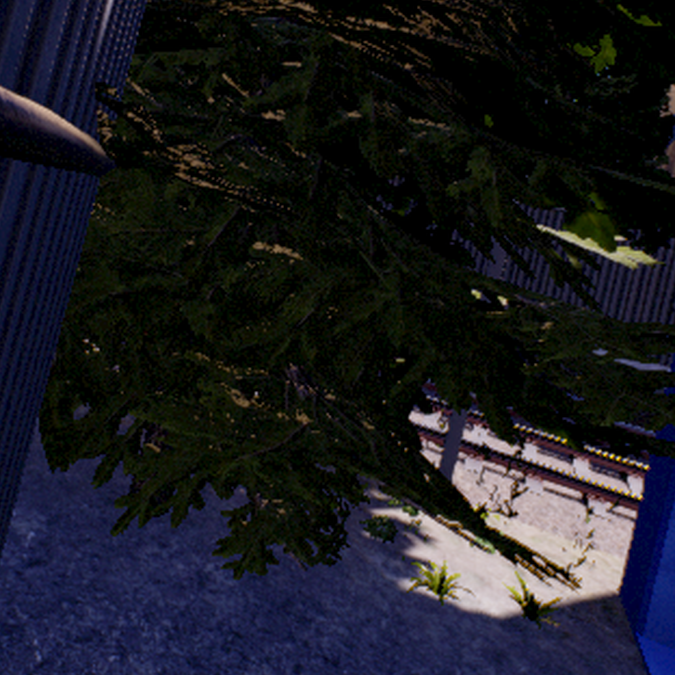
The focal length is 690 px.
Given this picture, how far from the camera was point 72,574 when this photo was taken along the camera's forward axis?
5093 mm

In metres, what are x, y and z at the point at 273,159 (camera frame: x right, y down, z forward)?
(-0.48, -1.35, 5.00)

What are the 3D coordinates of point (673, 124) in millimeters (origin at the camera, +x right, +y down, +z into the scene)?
(9780, -6347, 20212)

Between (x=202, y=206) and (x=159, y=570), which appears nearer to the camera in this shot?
(x=202, y=206)

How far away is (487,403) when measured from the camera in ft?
13.2

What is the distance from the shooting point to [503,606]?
21.7ft

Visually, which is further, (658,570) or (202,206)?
(658,570)

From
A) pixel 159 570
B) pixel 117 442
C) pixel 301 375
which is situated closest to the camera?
pixel 301 375

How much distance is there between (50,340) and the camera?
2.75 meters

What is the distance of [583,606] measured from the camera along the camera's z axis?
23.3 feet

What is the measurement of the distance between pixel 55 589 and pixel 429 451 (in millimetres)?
6141

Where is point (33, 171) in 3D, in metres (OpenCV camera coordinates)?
(-0.72, -0.39, 1.53)

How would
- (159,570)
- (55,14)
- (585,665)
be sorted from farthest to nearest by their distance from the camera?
(585,665) → (159,570) → (55,14)

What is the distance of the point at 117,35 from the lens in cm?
222

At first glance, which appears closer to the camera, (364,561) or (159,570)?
(159,570)

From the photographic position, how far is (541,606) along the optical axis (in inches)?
259

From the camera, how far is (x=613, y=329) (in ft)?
12.4

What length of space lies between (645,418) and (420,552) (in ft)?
40.6

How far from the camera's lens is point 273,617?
5.37 metres

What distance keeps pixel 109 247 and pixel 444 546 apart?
5083mm

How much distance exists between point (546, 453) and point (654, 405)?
8.64m

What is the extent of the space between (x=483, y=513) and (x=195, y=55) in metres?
5.99

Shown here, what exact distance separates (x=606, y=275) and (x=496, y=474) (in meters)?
5.42
